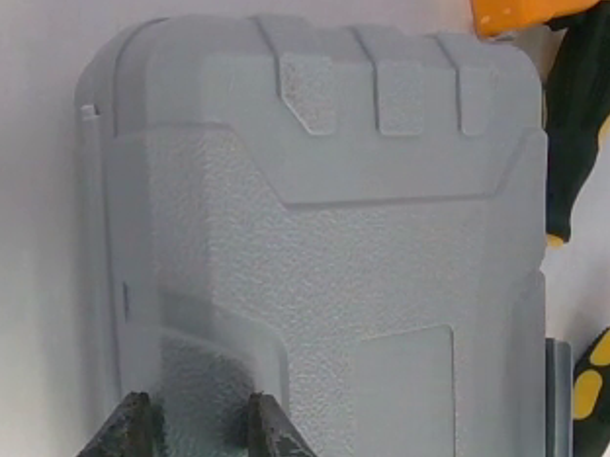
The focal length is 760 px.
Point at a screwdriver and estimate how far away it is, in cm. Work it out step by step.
Position in the image: (587, 81)
Opposite edges: (574, 204), (596, 4)
Span in pixels = √((596 − 574)² + (204 − 4)²) = 201 px
Real span ≈ 6.5 cm
Depth = focal length × real span ÷ span in pixels = 760 × 6.5 ÷ 201 = 24.6 cm
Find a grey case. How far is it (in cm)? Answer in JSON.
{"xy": [317, 211], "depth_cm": 15.6}
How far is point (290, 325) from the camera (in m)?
0.155
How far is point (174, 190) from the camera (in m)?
0.142
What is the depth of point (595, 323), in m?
0.291
